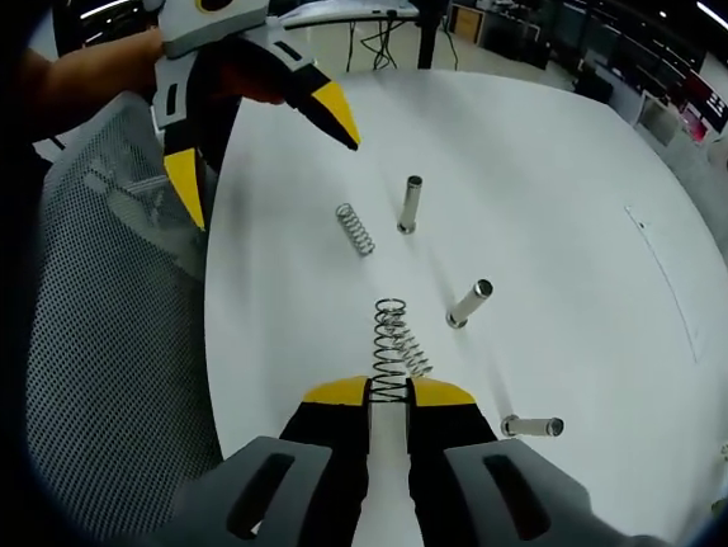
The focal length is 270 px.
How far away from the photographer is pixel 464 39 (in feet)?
10.745

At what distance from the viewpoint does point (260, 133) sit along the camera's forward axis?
0.327m

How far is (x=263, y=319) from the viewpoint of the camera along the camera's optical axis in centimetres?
20.0

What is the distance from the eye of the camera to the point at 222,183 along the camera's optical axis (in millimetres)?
278

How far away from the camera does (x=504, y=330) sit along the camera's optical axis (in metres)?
0.191

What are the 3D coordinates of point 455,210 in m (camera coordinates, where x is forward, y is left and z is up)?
(0.251, -0.091, 0.063)

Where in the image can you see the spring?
(388, 349)

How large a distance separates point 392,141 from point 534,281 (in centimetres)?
23.2

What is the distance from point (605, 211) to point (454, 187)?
24.7cm

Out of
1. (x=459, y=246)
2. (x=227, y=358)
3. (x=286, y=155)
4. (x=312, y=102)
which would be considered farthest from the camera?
(x=286, y=155)

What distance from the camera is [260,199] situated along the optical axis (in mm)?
261

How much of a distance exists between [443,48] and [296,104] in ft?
13.412

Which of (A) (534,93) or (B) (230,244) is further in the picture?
(A) (534,93)

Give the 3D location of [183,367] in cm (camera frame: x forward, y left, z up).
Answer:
(19.0, 16.2, -8.4)

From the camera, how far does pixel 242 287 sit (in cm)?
21.3

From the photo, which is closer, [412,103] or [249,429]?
[249,429]

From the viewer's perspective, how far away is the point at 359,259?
224 mm

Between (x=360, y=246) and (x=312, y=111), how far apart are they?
117 millimetres
